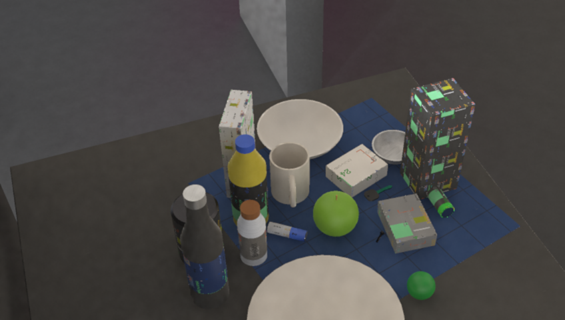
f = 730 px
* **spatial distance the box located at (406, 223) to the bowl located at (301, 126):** 0.31 meters
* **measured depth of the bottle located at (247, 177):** 1.13 meters
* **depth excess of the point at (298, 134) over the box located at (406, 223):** 0.19 meters
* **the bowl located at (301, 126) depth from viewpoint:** 1.40 meters
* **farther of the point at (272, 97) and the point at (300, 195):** The point at (272, 97)
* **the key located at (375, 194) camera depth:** 1.27 meters
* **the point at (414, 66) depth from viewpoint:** 2.88 meters
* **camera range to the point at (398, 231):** 1.18 meters
